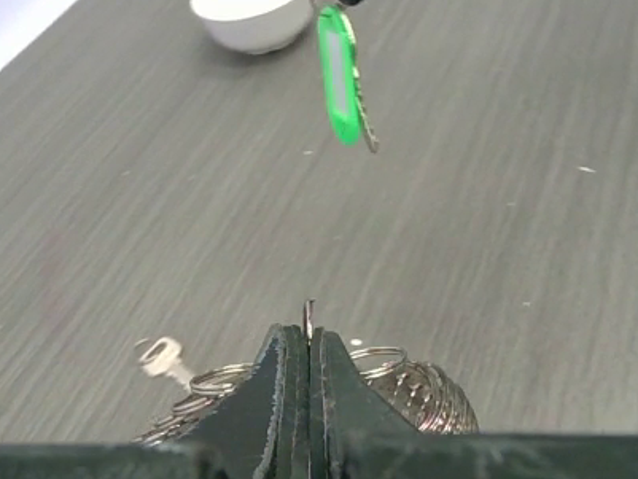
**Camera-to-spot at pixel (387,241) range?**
39.4 centimeters

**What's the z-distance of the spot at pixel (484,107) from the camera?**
45.6 centimeters

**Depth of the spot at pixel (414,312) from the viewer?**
35.4 centimeters

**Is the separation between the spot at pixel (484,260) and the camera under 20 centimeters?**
No

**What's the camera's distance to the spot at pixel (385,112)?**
47.8 centimeters

